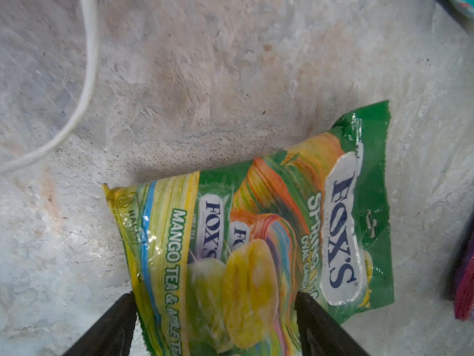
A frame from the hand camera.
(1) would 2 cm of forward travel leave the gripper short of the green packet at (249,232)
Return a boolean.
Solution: false
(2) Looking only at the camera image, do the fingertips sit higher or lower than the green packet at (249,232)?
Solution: In the camera image, the fingertips appear lower than the green packet at (249,232).
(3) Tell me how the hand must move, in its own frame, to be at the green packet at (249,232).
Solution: Move 1.4 cm to the right, 3.0 cm up and 1.0 cm forward.
